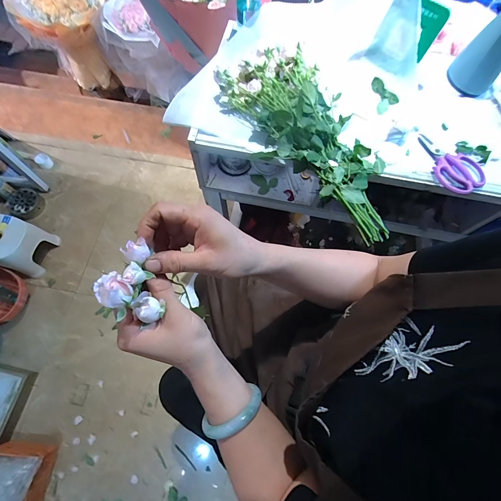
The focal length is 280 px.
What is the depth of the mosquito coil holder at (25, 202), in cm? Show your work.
Edges: (5, 202), (44, 202)
Real size ~ 18.8 cm
Size in the image = 44 - 5 = 39 px
Distance from the camera = focal length * real size / size in the image = 280 * 18.8 / 39 = 135.0 cm
